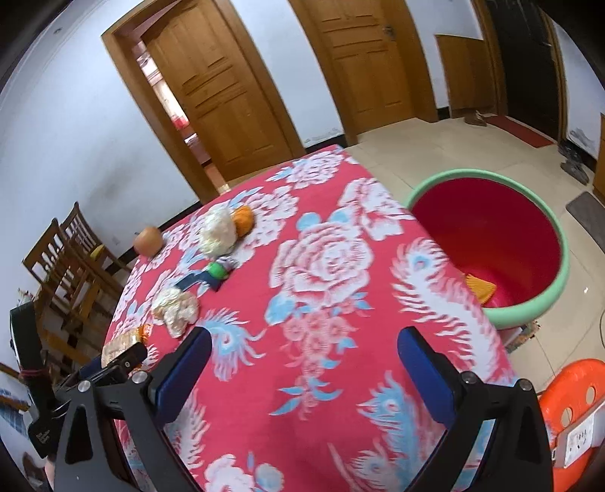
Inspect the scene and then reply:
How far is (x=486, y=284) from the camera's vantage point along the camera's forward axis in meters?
0.365

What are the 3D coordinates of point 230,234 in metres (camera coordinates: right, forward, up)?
(-0.099, 0.301, 0.038)

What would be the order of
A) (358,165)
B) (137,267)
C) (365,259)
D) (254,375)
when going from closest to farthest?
(254,375) < (365,259) < (358,165) < (137,267)

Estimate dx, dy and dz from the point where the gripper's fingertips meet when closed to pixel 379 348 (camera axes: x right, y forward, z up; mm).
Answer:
(56, 32, -28)

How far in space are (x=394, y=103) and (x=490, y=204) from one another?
2098mm

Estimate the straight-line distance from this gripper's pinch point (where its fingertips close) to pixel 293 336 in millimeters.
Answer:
73

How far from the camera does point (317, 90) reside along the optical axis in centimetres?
138.1

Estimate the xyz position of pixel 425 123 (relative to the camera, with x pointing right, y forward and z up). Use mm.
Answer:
(1138, 1652, 1295)

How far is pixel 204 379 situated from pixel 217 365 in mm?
21

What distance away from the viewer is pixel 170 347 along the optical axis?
24.0 cm

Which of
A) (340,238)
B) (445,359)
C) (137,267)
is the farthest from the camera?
(137,267)

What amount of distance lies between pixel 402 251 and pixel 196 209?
2.011m

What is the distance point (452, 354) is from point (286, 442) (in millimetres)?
138

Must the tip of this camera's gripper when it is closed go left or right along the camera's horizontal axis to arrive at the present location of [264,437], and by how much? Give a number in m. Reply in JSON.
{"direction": "left", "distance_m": 0.031}

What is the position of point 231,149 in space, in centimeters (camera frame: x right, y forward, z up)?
(-67.5, 192.8, 106.6)

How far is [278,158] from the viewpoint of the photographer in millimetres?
1950

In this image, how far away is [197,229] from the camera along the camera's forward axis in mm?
424

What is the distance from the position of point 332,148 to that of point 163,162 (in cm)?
170.2

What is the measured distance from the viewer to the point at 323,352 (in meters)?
0.176

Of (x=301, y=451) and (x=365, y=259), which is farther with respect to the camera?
(x=365, y=259)

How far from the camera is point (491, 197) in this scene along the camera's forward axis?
0.262m

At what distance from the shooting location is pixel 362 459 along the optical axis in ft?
0.360

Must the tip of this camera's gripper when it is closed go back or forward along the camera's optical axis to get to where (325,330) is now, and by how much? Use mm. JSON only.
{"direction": "forward", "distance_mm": 61}

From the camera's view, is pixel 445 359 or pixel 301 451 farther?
pixel 301 451

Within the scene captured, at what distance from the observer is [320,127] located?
5.254 ft

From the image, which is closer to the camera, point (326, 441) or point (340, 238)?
point (326, 441)

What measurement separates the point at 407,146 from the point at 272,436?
1829 mm
